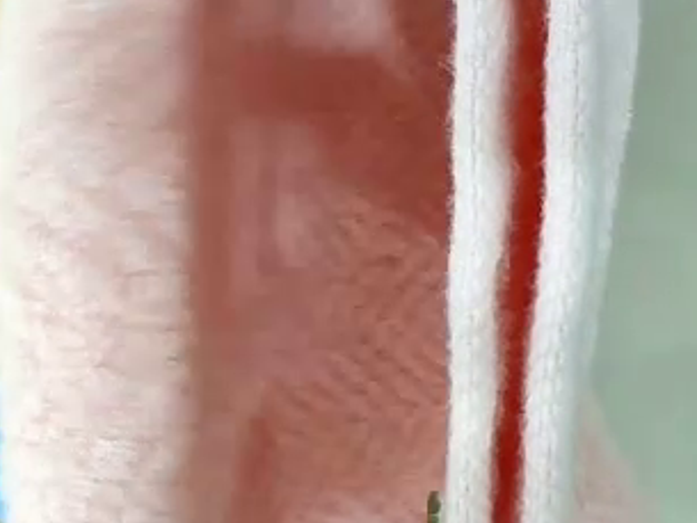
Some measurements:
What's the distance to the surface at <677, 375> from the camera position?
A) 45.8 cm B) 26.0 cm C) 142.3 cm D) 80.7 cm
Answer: A
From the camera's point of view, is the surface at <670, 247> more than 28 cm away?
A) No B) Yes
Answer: B
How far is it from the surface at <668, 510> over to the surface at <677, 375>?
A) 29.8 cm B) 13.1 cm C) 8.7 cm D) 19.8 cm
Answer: C
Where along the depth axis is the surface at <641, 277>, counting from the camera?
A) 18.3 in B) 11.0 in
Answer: A
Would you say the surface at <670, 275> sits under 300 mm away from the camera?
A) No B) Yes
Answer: A
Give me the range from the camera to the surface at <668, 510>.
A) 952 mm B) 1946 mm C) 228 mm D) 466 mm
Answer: D
